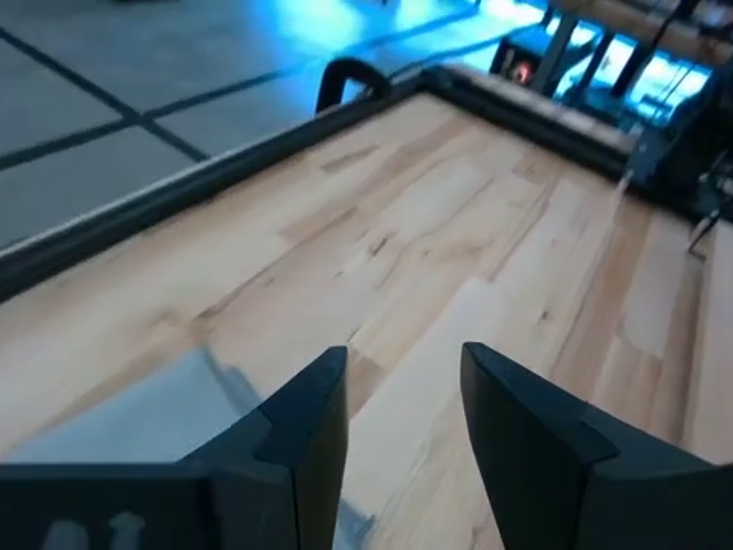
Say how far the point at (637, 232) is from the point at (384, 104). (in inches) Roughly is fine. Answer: 14 inches
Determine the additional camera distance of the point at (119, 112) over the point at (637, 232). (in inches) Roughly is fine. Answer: 57 inches
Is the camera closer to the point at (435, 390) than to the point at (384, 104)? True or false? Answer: True
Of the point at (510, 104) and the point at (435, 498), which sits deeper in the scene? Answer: The point at (510, 104)
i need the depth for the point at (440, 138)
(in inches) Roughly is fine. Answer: 25 inches
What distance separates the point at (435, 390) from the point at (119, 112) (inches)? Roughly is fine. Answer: 83 inches
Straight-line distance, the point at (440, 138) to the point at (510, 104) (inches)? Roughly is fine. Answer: 7 inches
